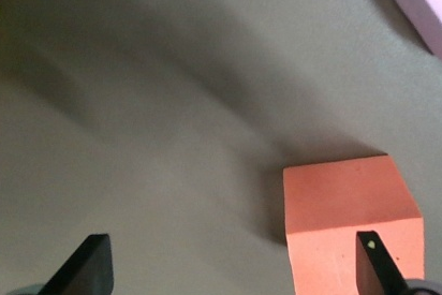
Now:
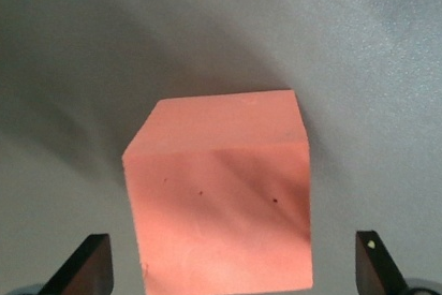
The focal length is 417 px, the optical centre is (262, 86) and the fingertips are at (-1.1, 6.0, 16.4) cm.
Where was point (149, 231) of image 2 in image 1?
[304, 283]
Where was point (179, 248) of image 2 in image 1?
[326, 294]
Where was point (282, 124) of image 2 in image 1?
[396, 199]
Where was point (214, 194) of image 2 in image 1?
[352, 256]
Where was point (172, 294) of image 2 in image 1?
out of view
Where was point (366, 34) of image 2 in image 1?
out of view
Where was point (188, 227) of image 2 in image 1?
[332, 280]
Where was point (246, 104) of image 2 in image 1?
[358, 174]
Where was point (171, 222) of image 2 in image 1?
[320, 277]
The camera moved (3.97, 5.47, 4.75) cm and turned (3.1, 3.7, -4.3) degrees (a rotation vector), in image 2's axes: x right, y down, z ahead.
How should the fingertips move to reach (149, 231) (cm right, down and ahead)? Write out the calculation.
Same point in image 1: (304, 283)
Lens distortion: small
Corrected for the turn = (304, 283) rotated by (-3.1, -3.7, 4.3) degrees = (262, 312)
Parallax in x = 262 - 149 = 113 px
Pixels from centre = 262 - 262 = 0 px
Depth = (focal length · move right - pixels from centre · move ahead) / parallax = (417 · 3.97 - 0 · 4.75) / 113 = (1655.49 - 0) / 113 = 1655.49 / 113 = 14.7 cm
Right of the camera = (x - centre x) · depth / focal length = (149 - 262) · 14.7 / 417 = -4.0 cm
Down from the camera = (y - centre y) · depth / focal length = (231 - 86) · 14.7 / 417 = 5.1 cm
Offset = (right, down, depth) - fingertips = (-4.0, 5.1, 14.7) - (-1.1, 6.0, 16.4) = (-2.9, -0.9, -1.7) cm
Between the fingers? maybe
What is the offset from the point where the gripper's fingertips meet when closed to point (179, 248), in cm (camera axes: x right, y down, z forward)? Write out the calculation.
Same point in image 1: (326, 294)
Lens distortion: small
Corrected for the turn = (326, 294) rotated by (-3.1, -3.7, 4.3) degrees = (283, 325)
Parallax in x = 283 - 179 = 104 px
Pixels from centre = 283 - 262 = 21 px
Depth = (focal length · move right - pixels from centre · move ahead) / parallax = (417 · 3.97 - 21 · 4.75) / 104 = (1655.49 - 99.75) / 104 = 1555.74 / 104 = 15.0 cm
Right of the camera = (x - centre x) · depth / focal length = (179 - 262) · 15.0 / 417 = -3.0 cm
Down from the camera = (y - centre y) · depth / focal length = (248 - 86) · 15.0 / 417 = 5.8 cm
Offset = (right, down, depth) - fingertips = (-3.0, 5.8, 15.0) - (-1.1, 6.0, 16.4) = (-1.9, -0.2, -1.4) cm
Between the fingers? yes
